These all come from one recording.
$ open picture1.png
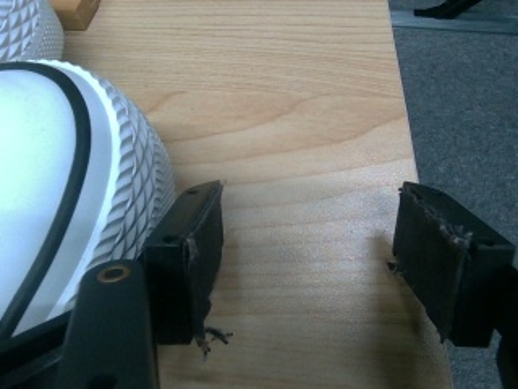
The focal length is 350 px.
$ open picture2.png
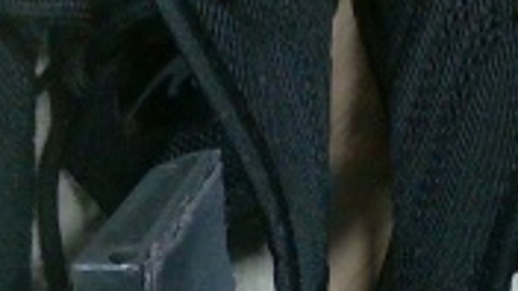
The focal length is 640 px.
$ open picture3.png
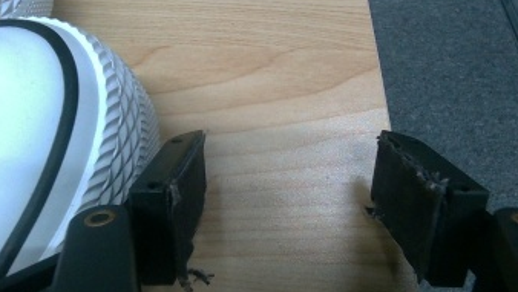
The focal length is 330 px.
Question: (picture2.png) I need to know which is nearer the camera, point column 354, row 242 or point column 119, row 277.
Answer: Point column 119, row 277.

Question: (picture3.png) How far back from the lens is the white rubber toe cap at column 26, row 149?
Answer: 7.0 cm.

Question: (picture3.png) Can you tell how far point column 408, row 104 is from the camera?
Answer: 81.8 cm.

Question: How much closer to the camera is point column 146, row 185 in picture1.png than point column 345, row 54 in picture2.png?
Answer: 12.6 cm.

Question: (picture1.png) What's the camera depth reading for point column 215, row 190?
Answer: 9.1 cm.

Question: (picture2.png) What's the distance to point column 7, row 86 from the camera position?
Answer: 9.8 cm.

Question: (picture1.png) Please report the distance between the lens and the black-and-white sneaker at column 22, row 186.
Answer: 7.3 cm.

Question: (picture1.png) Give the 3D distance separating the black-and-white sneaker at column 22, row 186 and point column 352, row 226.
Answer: 8.8 cm.

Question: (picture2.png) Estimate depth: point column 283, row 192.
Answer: 9.1 cm.

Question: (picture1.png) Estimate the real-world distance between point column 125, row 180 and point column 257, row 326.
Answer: 5.3 cm.

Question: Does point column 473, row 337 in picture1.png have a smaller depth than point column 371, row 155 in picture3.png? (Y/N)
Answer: Y.

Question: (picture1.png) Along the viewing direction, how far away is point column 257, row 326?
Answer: 9.9 cm.

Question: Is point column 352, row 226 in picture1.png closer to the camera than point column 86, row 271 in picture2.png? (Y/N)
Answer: N.

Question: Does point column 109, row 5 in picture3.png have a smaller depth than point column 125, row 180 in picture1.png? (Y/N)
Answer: N.

